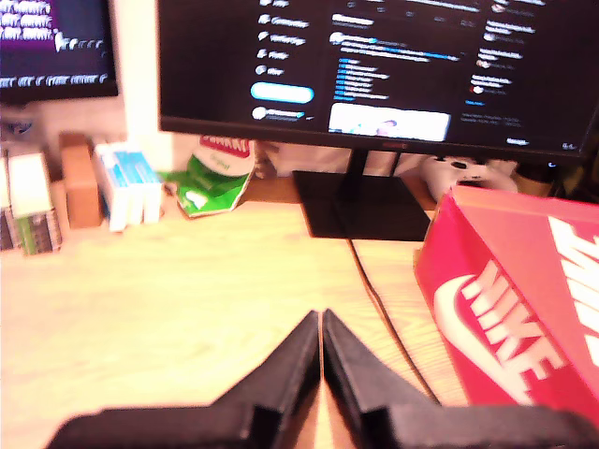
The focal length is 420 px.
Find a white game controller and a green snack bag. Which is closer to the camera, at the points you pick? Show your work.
White game controller: at (447, 172), depth: about 67.6 cm
Green snack bag: at (211, 187), depth: about 56.7 cm
Compare the depths: 56.7 < 67.6
Answer: green snack bag
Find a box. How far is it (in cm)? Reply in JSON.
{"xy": [84, 208], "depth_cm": 46.3}
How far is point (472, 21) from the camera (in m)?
0.466
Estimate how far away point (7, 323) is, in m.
0.353
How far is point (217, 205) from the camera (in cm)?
54.5
